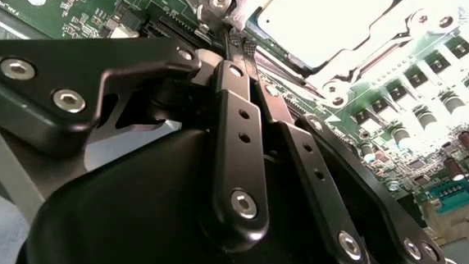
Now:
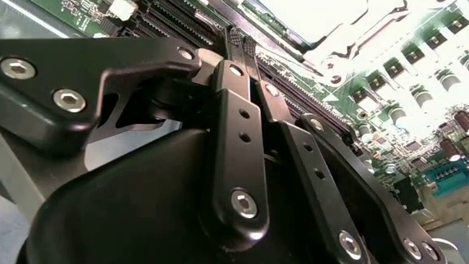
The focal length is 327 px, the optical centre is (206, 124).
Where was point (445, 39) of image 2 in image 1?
[449, 64]
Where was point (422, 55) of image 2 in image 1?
[425, 78]
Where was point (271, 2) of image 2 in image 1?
[273, 30]
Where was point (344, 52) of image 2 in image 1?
[346, 76]
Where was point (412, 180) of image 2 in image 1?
[415, 197]
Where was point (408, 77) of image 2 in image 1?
[411, 100]
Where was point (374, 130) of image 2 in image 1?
[376, 149]
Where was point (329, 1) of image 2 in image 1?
[330, 28]
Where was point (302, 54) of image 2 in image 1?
[304, 78]
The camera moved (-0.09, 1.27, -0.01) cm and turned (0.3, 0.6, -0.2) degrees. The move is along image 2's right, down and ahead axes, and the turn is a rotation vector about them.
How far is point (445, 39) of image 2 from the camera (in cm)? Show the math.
Match in image 1: (449, 64)
Lens distortion: too large to triangulate
Depth ≈ 14.6 cm
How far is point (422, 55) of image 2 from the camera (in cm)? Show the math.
Match in image 1: (425, 78)
Lens distortion: small
Corrected for the turn = (425, 78) rotated by (-0.3, -0.6, 0.2) degrees = (420, 81)
Shift in y = 81 - 55 = 26 px
Pixels from centre = 81 - 124 = -43 px
Depth = (focal length * move down - pixels from centre * move ahead) / shift = (327 * 1.27 - (-43) * (-0.01)) / 26 = (415.29 - 0.43) / 26 = 414.86 / 26 = 16.0 cm
